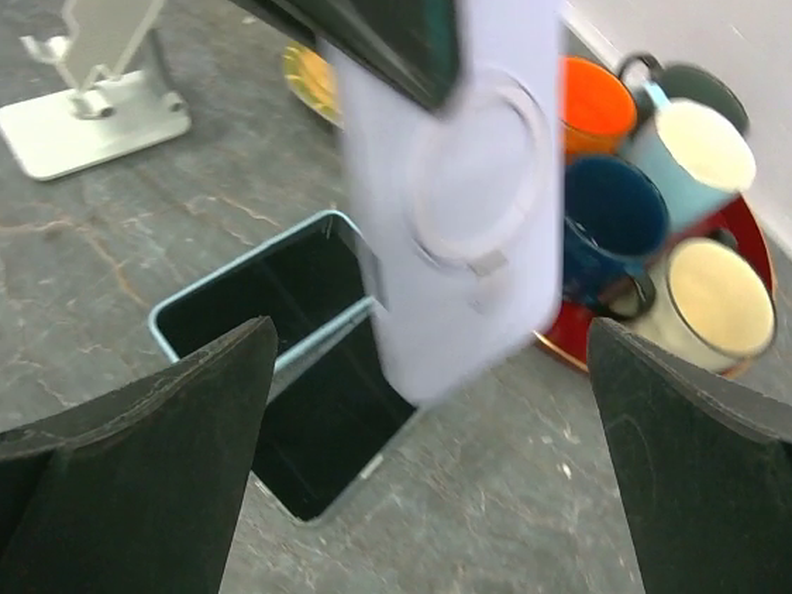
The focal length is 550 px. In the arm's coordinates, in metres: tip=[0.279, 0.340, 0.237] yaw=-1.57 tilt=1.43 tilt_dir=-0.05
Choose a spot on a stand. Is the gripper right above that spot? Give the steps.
Stand: at (95, 58)
Spot straight below the gripper: (405, 368)
Gap right in the picture ≈ -0.173 m
Gap up in the picture ≈ 0.222 m
Picture right, in the arm's axes = (cos(yaw), sin(yaw)) = (cos(-1.57), sin(-1.57)) = (0.001, -1.000)
Picture up, in the arm's axes = (-sin(yaw), cos(yaw)) = (1.000, 0.001)
Move = gap right × picture right + gap up × picture up = -0.173 × (0.001, -1.000) + 0.222 × (1.000, 0.001) = (0.222, 0.173) m
New position = tip + move = (0.279, 0.340) + (0.222, 0.173) = (0.501, 0.513) m
Length of the move = √(0.222² + 0.173²) = 0.281 m
Lined up (within 0.02 m)? 0.281 ≥ 0.02, so no
